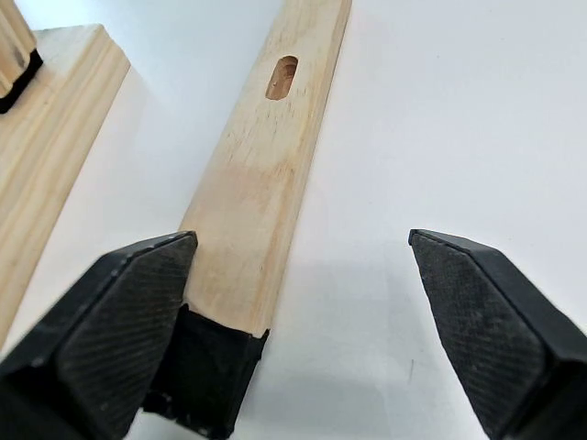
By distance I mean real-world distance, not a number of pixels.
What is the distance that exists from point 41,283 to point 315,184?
0.13m

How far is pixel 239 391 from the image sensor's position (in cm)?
8.3

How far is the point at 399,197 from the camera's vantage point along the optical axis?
0.12 metres

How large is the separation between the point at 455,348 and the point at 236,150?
105 mm

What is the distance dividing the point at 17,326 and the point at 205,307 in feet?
0.29

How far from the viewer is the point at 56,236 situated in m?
0.13

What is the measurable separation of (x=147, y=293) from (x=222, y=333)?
0.088 ft

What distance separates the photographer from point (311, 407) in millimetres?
92

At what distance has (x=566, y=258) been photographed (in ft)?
0.35

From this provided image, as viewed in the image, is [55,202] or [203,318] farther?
[55,202]

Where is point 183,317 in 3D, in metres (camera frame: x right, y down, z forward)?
(-0.037, 0.029, 0.089)

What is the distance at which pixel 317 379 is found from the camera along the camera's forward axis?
95 millimetres

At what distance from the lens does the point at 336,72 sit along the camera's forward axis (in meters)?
0.16

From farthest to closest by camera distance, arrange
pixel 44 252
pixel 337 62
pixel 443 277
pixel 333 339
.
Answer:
pixel 337 62
pixel 44 252
pixel 333 339
pixel 443 277

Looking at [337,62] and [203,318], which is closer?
[203,318]

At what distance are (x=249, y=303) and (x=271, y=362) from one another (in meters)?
0.03

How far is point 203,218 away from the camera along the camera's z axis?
10.6 cm

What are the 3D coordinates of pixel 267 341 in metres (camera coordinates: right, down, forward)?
(-0.012, 0.042, 0.102)

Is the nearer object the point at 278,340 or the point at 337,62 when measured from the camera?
the point at 278,340

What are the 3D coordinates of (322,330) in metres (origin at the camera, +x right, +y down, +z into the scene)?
(0.008, 0.038, 0.101)

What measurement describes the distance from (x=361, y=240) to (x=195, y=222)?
0.07 meters

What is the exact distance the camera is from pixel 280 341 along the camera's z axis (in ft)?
0.33

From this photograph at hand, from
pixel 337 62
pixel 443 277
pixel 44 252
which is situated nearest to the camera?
pixel 443 277
